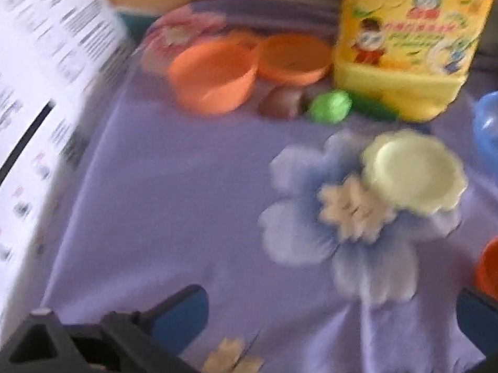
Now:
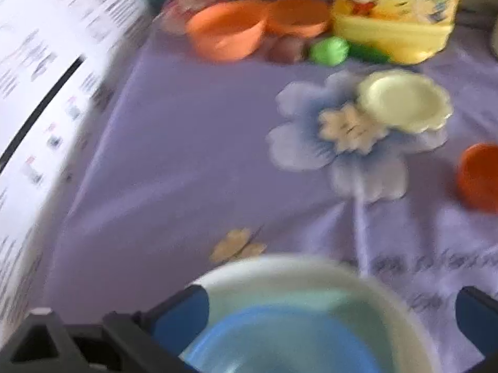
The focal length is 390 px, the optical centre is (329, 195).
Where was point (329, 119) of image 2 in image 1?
[330, 196]
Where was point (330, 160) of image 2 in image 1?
[332, 251]
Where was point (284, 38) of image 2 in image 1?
[279, 89]
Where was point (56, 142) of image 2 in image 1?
[24, 208]
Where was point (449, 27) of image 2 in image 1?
[463, 78]
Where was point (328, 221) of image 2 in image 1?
[331, 329]
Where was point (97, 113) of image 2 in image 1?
[70, 169]
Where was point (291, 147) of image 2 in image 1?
[287, 233]
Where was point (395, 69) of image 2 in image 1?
[403, 129]
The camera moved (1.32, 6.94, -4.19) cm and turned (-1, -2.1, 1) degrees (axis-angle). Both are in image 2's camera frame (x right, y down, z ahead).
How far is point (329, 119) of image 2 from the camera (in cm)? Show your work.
Same point in image 1: (330, 196)
Lens distortion: small
Without the rotation = (330, 196) rotated by (1, 2.1, -1) degrees = (344, 189)
Parallax in y = 189 − 119 = 70 px
Pixels from centre = 189 − 195 = -6 px
Depth = (focal length × move down − pixels from centre × move ahead) / parallax = (390 × 6.94 − (-6) × (-4.19)) / 70 = (2706.6 − 25.14) / 70 = 2681.46 / 70 = 38.3 cm
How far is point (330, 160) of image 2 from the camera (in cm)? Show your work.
Same point in image 1: (332, 251)
Lens distortion: small
Without the rotation = (332, 251) rotated by (1, 2.1, -1) degrees = (347, 244)
Parallax in y = 244 − 160 = 84 px
Pixels from centre = 244 − 195 = 49 px
Depth = (focal length × move down − pixels from centre × move ahead) / parallax = (390 × 6.94 − 49 × (-4.19)) / 84 = (2706.6 − (-205.31)) / 84 = 2911.91 / 84 = 34.7 cm
